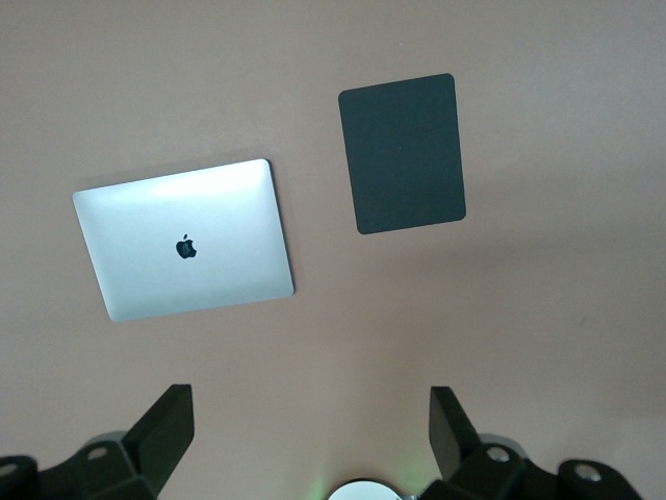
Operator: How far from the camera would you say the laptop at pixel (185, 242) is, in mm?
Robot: 620 mm
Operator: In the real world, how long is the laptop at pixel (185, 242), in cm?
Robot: 30.7 cm
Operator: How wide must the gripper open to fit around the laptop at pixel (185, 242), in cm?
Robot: 21.2 cm
